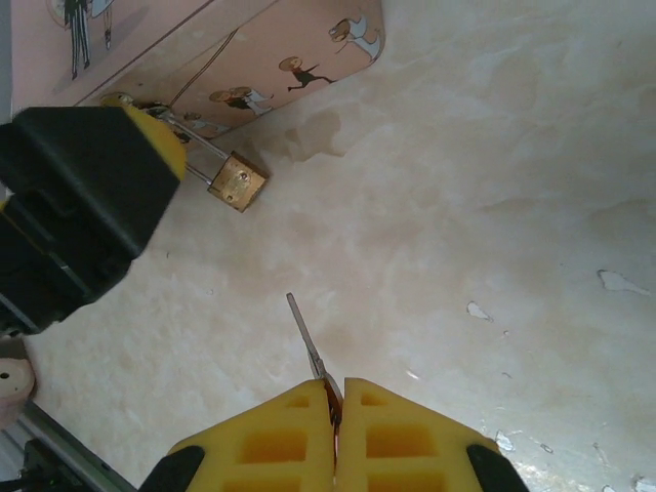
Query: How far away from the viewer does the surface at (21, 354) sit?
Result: ~47 cm.
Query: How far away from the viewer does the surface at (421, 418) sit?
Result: ~7 cm.
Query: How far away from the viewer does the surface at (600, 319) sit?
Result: ~15 cm.
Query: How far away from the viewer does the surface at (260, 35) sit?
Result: ~17 cm.
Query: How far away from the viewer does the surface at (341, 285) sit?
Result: ~22 cm.
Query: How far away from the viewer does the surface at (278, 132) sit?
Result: ~25 cm.
